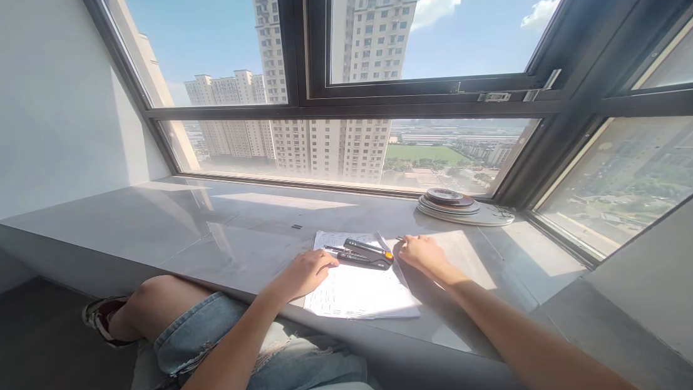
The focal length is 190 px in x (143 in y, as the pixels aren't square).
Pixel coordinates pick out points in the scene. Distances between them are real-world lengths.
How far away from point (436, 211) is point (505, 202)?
0.335 metres

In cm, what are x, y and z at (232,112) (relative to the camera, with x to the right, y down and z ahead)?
(-52.5, -50.6, 85.1)

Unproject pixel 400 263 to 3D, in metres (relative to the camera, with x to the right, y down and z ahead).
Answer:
(0.126, 0.218, 0.479)

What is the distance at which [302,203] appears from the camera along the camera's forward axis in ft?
2.519

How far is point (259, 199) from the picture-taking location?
802mm

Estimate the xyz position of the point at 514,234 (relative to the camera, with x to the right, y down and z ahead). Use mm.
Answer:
(511, 162, 672)

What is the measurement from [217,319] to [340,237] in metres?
0.366

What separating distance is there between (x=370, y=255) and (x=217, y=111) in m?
1.048

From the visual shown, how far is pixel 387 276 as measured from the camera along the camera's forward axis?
1.460 ft

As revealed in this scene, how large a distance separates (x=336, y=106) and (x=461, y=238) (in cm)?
74.1

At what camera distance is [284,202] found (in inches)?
30.44

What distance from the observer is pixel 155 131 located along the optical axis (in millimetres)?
957

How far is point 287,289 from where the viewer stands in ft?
1.118

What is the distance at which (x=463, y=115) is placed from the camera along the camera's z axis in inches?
28.79

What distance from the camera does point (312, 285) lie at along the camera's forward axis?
0.379m

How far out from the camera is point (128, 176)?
3.014 feet
